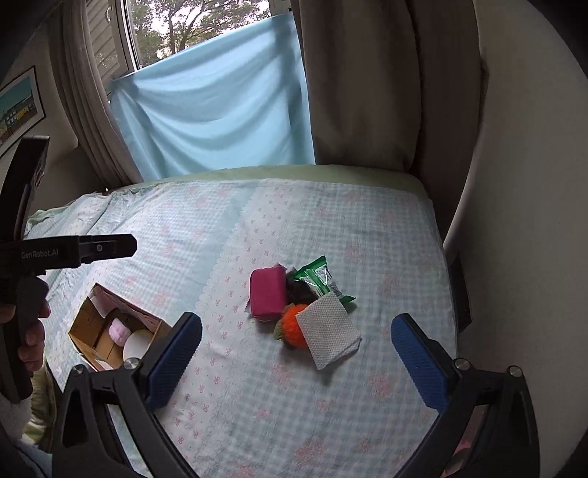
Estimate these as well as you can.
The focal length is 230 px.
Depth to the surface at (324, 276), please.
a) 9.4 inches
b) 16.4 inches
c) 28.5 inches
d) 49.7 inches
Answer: b)
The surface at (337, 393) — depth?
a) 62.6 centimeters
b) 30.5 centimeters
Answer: b)
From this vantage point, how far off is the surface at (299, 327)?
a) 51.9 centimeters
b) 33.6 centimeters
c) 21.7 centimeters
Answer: b)
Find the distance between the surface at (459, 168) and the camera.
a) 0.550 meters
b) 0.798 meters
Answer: a)
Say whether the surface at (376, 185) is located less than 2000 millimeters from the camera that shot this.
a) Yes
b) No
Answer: a)
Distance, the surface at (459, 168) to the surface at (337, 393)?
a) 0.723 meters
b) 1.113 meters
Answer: a)
